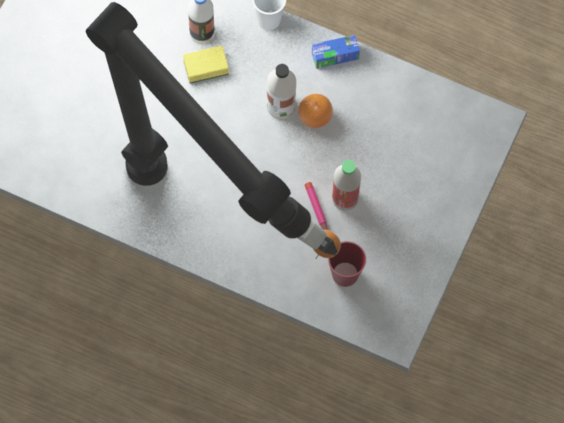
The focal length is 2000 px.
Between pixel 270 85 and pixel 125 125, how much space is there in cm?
35.9

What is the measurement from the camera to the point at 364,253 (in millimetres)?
4330

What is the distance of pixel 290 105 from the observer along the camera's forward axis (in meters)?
4.500

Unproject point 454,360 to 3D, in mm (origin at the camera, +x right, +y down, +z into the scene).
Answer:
(446, 386, 5185)

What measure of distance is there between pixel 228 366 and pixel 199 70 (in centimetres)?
94.7

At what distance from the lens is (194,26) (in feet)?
14.934

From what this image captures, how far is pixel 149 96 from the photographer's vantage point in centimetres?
457.1

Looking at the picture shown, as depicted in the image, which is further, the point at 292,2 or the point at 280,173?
the point at 292,2

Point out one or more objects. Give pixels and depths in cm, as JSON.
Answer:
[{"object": "box", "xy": [335, 51], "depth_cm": 456.9}, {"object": "cup", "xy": [268, 13], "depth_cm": 454.3}]

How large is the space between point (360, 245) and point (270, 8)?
61.9cm

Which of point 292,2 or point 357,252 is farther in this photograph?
point 292,2

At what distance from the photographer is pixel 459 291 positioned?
5257mm

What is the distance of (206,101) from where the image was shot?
456.8 centimetres

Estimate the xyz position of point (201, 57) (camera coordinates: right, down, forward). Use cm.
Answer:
(-18.3, -35.1, 457.1)

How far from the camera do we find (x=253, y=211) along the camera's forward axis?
3.909 m

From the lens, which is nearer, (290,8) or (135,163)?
(135,163)

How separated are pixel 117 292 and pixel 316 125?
98.7cm

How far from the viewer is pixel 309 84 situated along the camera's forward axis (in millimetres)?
4587
